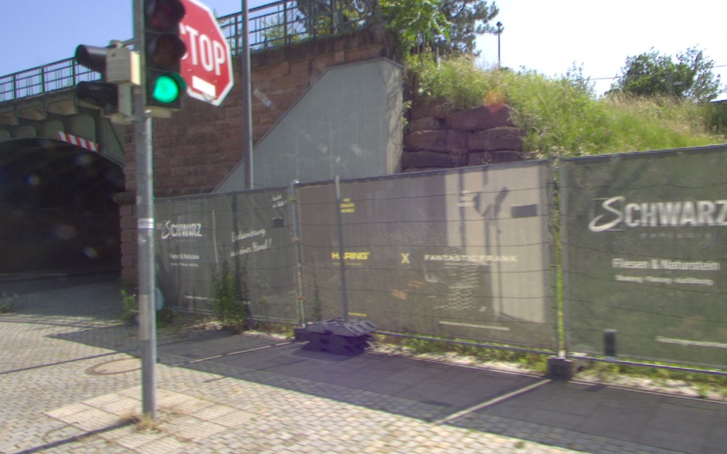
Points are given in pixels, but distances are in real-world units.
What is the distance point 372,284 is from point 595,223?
2.70 m

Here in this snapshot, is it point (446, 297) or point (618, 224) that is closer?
point (618, 224)

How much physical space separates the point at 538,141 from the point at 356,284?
5905 millimetres

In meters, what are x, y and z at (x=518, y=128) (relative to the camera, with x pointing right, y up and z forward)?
(3.23, 1.96, 10.93)

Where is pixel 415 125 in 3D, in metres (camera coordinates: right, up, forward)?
(1.22, 2.24, 12.29)

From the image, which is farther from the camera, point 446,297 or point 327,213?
point 327,213

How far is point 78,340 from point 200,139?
303 inches

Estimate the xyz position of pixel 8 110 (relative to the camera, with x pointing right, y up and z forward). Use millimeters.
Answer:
(-12345, 3888, 20118)

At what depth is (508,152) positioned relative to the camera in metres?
10.9

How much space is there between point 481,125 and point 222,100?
24.8ft

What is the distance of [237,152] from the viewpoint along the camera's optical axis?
1392 centimetres

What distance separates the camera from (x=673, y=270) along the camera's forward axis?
415cm

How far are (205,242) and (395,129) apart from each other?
4.86m

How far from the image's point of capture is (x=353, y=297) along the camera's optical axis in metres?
6.56

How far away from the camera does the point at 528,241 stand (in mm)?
4999

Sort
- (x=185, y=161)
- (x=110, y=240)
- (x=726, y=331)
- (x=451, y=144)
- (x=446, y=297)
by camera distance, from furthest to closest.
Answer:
1. (x=110, y=240)
2. (x=185, y=161)
3. (x=451, y=144)
4. (x=446, y=297)
5. (x=726, y=331)

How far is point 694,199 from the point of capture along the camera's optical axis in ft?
13.3

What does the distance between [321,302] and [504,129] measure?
240 inches

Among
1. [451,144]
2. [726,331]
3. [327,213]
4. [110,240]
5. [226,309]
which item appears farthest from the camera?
[110,240]

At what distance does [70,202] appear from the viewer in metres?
32.6

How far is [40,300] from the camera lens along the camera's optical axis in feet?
43.7

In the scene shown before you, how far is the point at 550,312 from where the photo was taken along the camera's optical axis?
4916mm
